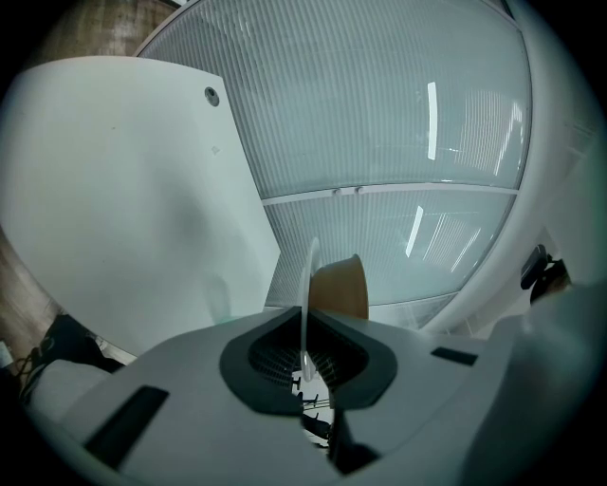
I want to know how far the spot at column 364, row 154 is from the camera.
Along the camera's viewing axis, the spot at column 364, row 154 is 49.7 cm out.
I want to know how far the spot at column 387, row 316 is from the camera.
Along the camera's viewing axis, the spot at column 387, row 316 is 133.5 cm out.
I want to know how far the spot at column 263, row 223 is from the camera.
Along the camera's viewing axis, the spot at column 263, row 223 is 60.0 cm out.
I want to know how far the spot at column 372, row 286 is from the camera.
Along the camera's viewing axis, the spot at column 372, row 286 is 101.1 cm out.
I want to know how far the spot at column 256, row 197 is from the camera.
Along the camera's viewing axis, the spot at column 256, row 197 is 55.3 cm out.
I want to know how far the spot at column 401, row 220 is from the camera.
Along the camera's viewing axis, the spot at column 401, row 220 is 65.7 cm out.
